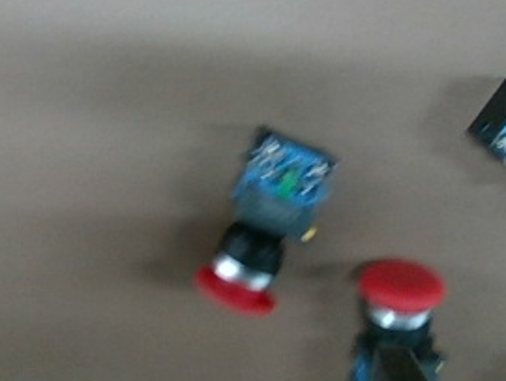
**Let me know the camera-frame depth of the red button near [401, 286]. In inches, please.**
13 inches

